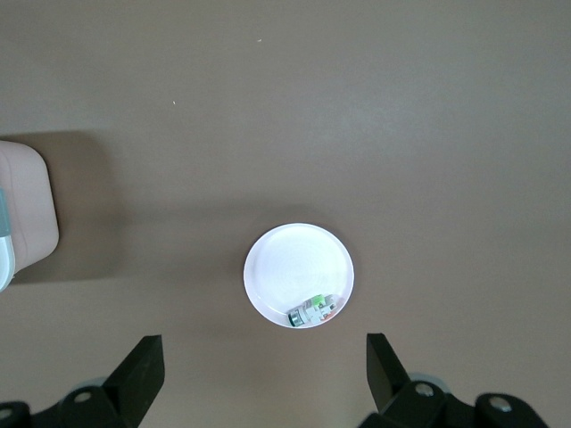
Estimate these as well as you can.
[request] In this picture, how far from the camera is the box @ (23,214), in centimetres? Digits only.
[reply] 50.2
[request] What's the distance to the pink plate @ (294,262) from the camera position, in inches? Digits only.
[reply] 23.2
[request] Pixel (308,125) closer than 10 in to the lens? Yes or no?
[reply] no
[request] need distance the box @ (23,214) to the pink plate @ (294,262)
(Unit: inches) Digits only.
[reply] 16.4
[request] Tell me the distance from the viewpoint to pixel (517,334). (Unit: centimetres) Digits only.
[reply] 60.1
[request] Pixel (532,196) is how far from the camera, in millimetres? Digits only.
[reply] 561
